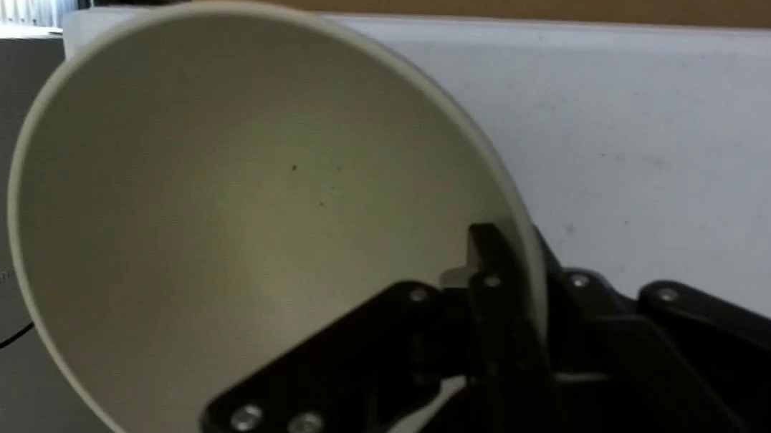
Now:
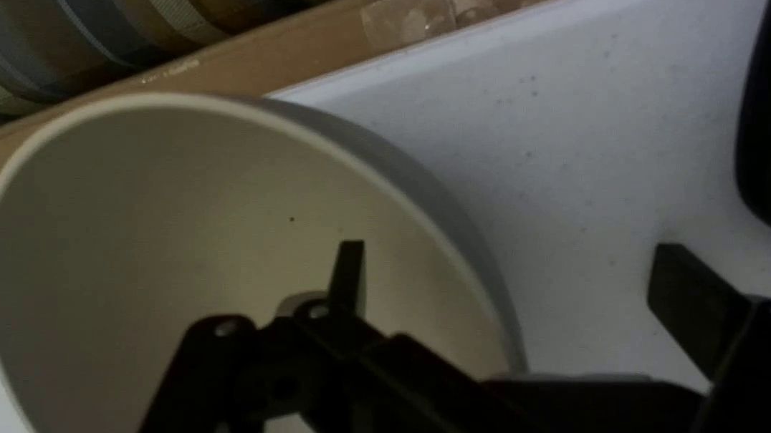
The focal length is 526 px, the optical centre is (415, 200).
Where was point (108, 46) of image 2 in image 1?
out of view
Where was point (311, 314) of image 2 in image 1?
on the gripper
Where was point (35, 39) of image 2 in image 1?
out of view
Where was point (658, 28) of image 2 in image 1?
out of view
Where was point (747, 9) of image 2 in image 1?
out of view
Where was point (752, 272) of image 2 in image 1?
out of view
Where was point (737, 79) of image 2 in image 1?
out of view
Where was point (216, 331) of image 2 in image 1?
on the gripper
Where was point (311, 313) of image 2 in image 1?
on the gripper
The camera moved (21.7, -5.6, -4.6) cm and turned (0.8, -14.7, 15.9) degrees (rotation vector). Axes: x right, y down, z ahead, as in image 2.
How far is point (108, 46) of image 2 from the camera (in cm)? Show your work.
Same point in image 1: out of view, so can't triangulate
Depth ≈ 26.5 cm
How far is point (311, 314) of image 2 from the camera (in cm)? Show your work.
Same point in image 1: it moves with the camera, so can't triangulate
Depth ≈ 11.3 cm
